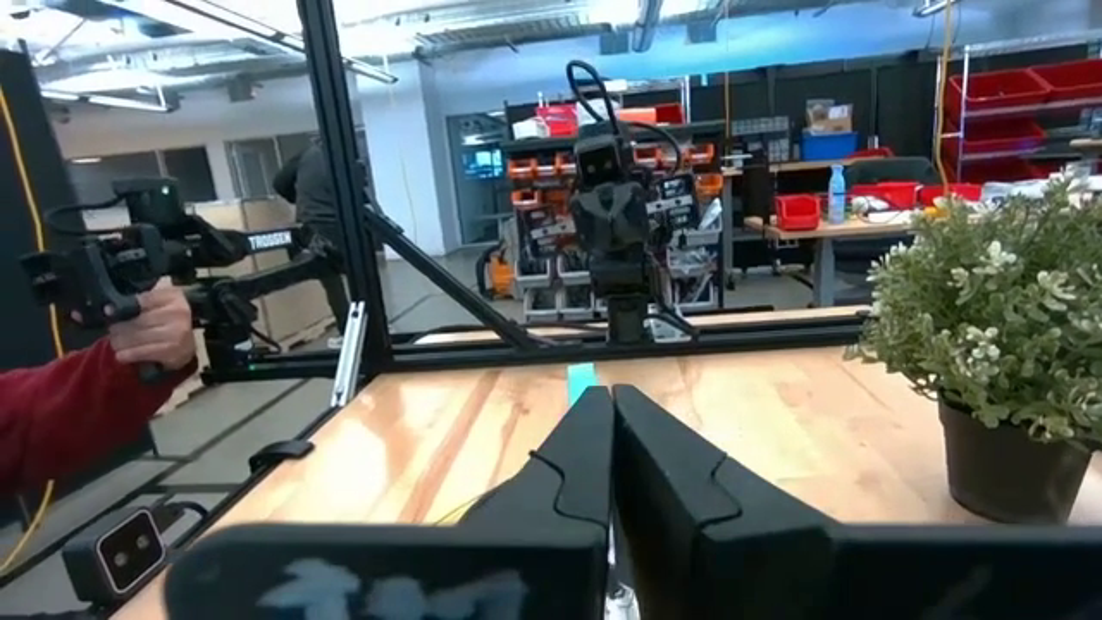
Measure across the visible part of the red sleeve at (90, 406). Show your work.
True span ≈ 11.2 cm
Endpoints: (73, 354), (106, 454)
Span in the image = √((106 - 73)² + (454 - 354)²) = 105 px
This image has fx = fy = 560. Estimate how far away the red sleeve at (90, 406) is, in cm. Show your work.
Distance = focal length × true span / span in the image = 560 × 11.2 / 105 = 59.7 cm
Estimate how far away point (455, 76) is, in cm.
453.4
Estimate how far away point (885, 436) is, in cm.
48.5
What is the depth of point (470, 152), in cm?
459.7
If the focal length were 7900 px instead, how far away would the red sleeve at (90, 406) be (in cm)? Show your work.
Distance = focal length × true span / span in the image = 7900 × 11.2 / 105 = 842.7 cm
